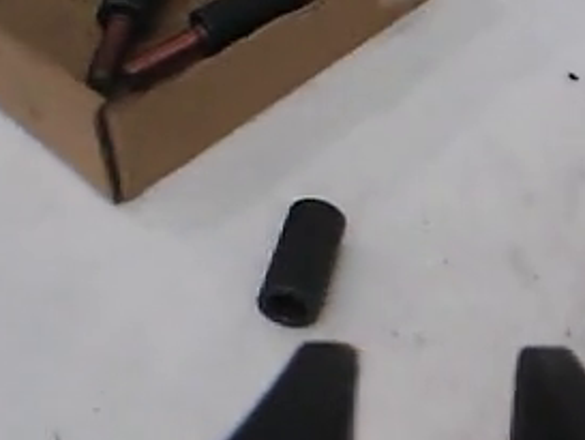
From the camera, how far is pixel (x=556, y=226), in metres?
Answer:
Estimated at 0.321 m.
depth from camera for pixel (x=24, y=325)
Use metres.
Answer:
That's 0.306 m.
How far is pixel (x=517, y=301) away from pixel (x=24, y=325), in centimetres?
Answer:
Somewhere around 13.7 cm.
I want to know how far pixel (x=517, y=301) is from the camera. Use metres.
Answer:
It's about 0.303 m away.
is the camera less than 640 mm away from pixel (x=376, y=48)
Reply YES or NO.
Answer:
YES
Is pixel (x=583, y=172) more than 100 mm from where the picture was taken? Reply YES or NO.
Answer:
YES
